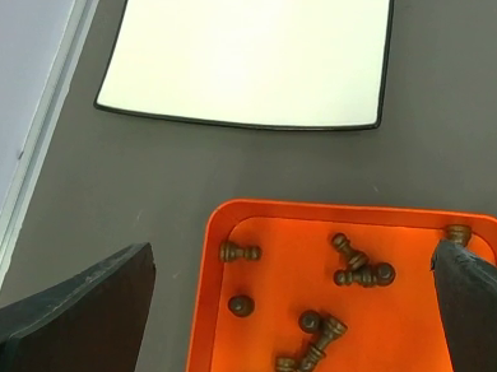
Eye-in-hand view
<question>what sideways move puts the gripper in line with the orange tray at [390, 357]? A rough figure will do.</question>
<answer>Taken left-right from the claw, the orange tray at [390, 357] is located 6 centimetres to the right.</answer>
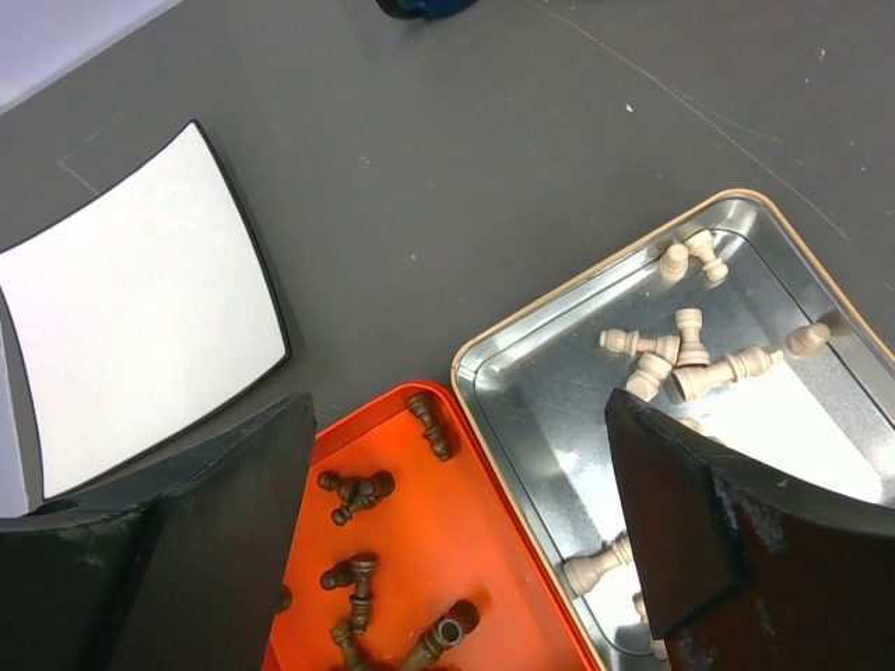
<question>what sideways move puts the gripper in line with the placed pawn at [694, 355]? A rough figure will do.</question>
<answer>Taken left-right from the claw, the placed pawn at [694, 355] is located 13 centimetres to the right.</answer>
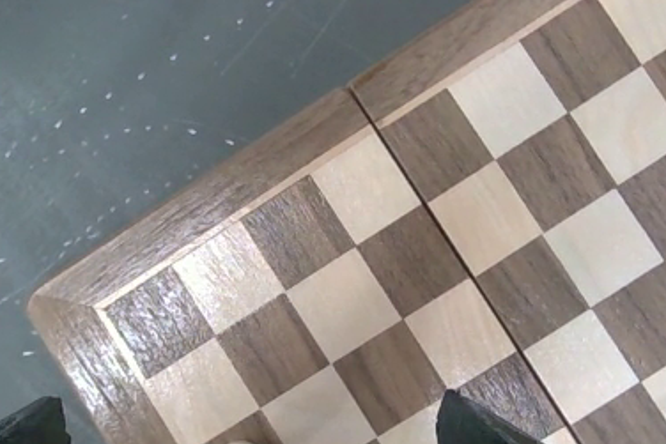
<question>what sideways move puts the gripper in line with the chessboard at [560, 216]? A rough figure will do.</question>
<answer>Taken left-right from the claw, the chessboard at [560, 216] is located 10 centimetres to the right.</answer>
